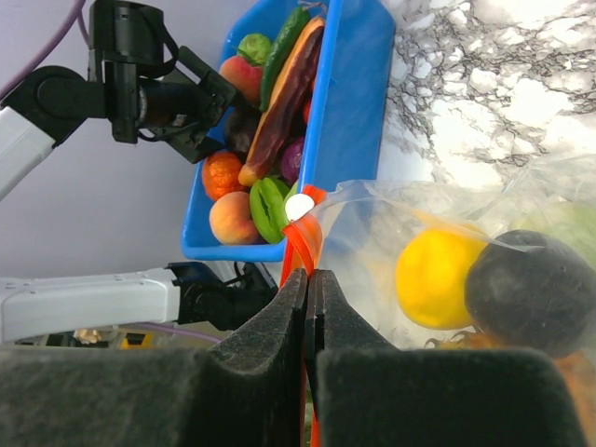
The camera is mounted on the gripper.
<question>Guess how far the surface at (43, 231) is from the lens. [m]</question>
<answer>0.720 meters</answer>
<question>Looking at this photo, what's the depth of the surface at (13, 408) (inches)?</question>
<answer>1.3 inches</answer>
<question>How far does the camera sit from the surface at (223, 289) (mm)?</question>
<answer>555 millimeters</answer>
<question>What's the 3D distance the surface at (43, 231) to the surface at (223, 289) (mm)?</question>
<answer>379 millimeters</answer>
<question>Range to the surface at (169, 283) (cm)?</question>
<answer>52.3 centimeters</answer>
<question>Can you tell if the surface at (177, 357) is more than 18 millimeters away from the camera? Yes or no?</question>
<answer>Yes</answer>
